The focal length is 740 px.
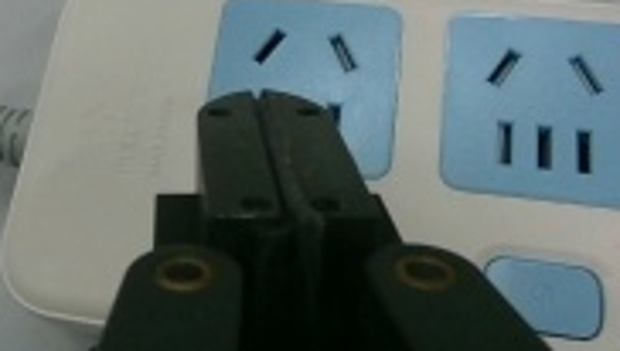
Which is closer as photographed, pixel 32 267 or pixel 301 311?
pixel 301 311

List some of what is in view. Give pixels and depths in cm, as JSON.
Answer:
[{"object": "strip", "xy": [533, 117], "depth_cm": 13.7}]

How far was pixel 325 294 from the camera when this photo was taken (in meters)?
0.080

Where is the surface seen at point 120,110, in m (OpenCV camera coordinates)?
(-0.037, -0.012, 0.139)

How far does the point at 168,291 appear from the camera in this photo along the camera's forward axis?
2.73 inches

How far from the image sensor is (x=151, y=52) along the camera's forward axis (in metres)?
0.143

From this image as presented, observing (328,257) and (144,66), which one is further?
(144,66)

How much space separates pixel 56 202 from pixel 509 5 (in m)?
0.093

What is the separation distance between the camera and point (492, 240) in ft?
0.428

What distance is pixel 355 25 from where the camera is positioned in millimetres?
142

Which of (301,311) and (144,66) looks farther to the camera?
(144,66)

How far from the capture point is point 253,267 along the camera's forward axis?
7.9 cm

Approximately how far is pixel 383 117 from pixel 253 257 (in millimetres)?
64

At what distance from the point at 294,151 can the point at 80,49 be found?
7.3 cm

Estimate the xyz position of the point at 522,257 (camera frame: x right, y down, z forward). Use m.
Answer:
(0.034, 0.013, 0.130)

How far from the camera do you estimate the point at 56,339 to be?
0.154m

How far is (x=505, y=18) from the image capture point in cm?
14.2
